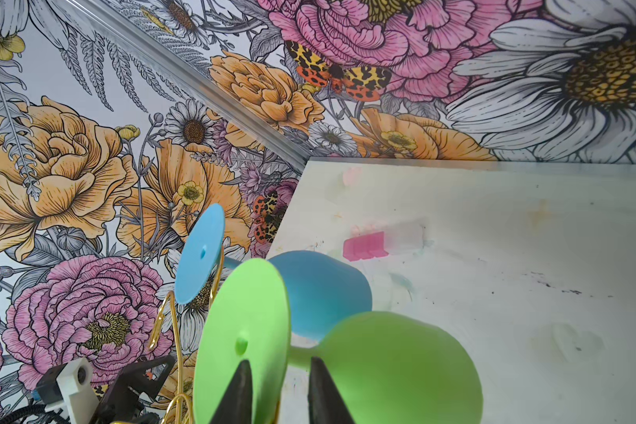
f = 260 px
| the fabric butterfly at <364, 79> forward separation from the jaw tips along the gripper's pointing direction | 14.2 in |
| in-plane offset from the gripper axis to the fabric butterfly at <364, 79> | 4.6 in to the right and 3.4 in up |
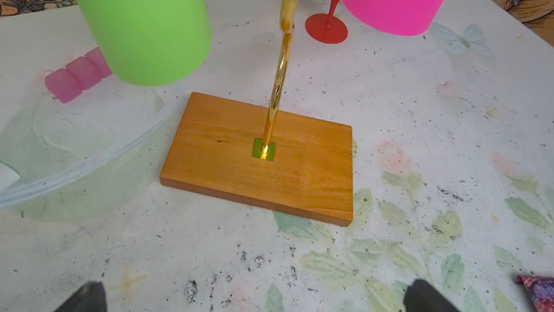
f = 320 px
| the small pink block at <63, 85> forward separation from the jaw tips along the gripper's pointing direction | 12.8 in |
